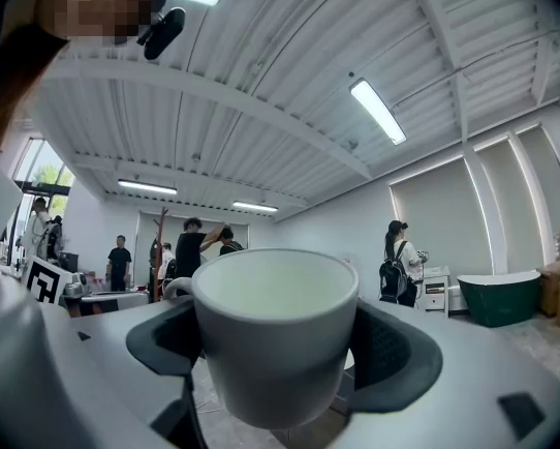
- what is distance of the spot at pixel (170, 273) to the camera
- approx. 9.8ft
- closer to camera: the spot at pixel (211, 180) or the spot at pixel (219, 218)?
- the spot at pixel (211, 180)
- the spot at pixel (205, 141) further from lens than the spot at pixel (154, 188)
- no
